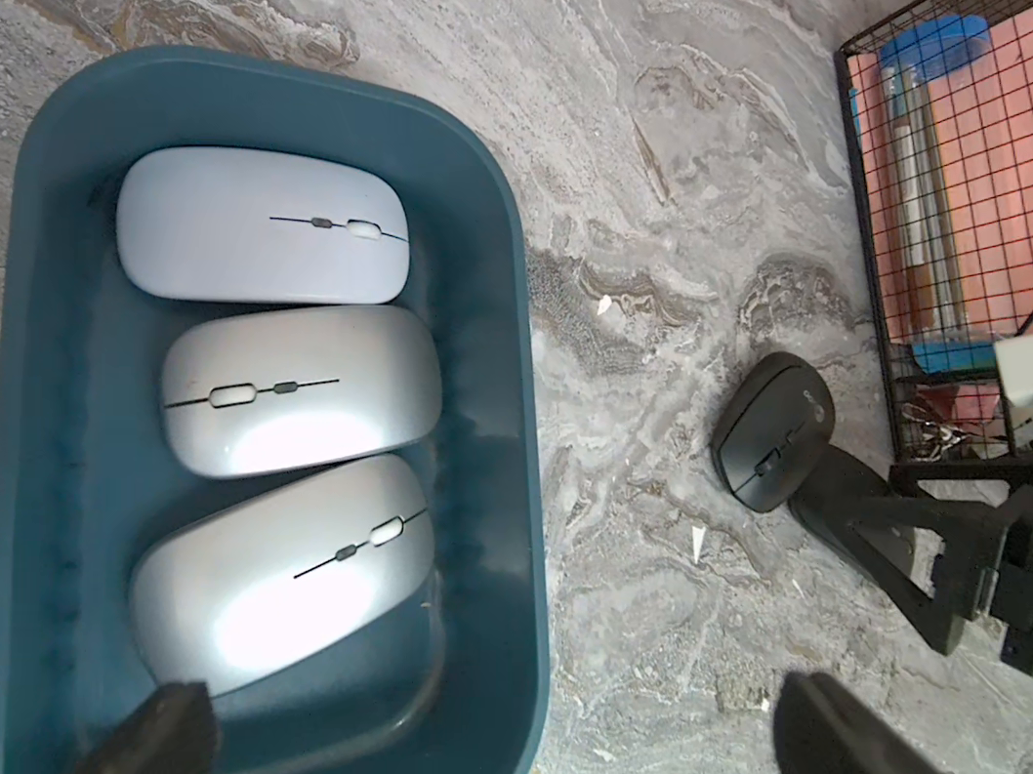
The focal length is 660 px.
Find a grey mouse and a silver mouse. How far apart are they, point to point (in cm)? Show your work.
Grey mouse: at (775, 426), depth ≈ 36.6 cm
Silver mouse: at (300, 564), depth ≈ 23.7 cm
Offset in the image plane ≈ 22.9 cm
Depth offset = 36.6 - 23.7 = 12.9 cm
Total distance = sqrt(offset in the image plane^2 + depth offset^2) = sqrt(22.9^2 + 12.9^2) = 26.3 cm
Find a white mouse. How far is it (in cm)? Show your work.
Location: (234, 223)
Opposite edges: (116, 222), (407, 228)
Size in the image = sqrt((407 - 116)^2 + (228 - 222)^2) = 291 px
Real size ≈ 10.9 cm
Depth = focal length * real size / size in the image = 660 * 10.9 / 291 = 24.7 cm
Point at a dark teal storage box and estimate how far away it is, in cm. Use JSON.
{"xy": [378, 751], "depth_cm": 25.8}
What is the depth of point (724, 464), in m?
0.360
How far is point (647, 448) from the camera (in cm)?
35.4
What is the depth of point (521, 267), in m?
0.257
